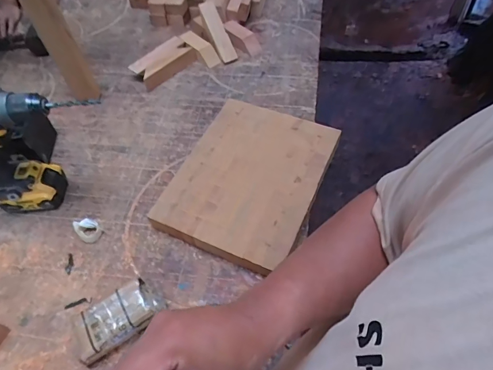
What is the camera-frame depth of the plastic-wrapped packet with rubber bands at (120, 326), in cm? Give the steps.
Edges: (79, 358), (164, 300)
True size across the view ≈ 15.9 cm
Apparent size = √((164 − 79)² + (358 − 300)²) = 103 px
Focal length ≈ 360 px
Distance from the camera = focal length × true size ÷ apparent size = 360 × 15.9 ÷ 103 = 55.6 cm
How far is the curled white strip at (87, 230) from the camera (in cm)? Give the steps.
Edges: (74, 230), (103, 230)
True size across the view ≈ 5.3 cm
Apparent size = 103 − 74 = 29 px
Distance from the camera = focal length × true size ÷ apparent size = 360 × 5.3 ÷ 29 = 65.8 cm
